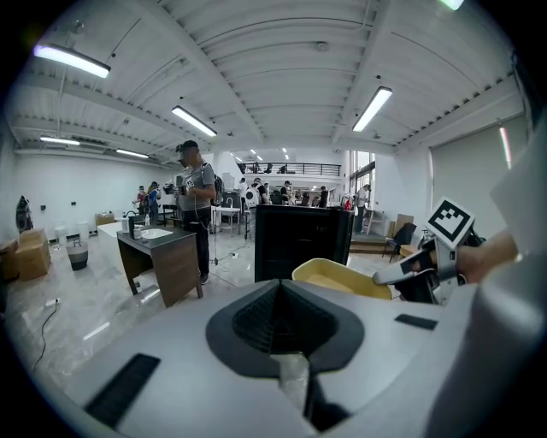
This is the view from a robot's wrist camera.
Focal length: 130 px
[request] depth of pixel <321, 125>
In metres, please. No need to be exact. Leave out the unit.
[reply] 2.5
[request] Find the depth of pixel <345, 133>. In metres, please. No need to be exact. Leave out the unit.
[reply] 2.6
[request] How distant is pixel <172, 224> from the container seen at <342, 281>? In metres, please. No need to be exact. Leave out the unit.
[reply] 5.4
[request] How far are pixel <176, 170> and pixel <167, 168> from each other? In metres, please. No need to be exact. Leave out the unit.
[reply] 0.4
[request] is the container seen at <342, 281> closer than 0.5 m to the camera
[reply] Yes.
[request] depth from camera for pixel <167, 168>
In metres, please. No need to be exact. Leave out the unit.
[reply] 4.1
